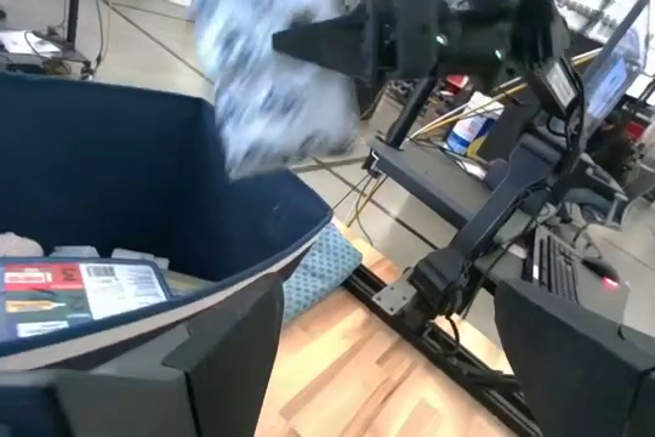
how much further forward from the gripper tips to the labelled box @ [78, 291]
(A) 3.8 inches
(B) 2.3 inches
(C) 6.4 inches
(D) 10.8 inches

D

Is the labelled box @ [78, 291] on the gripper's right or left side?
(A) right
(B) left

B

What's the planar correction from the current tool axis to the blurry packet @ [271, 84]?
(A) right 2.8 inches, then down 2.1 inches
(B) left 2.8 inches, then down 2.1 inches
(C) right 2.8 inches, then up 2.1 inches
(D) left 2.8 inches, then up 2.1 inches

D

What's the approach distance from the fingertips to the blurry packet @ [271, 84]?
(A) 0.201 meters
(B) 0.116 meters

A

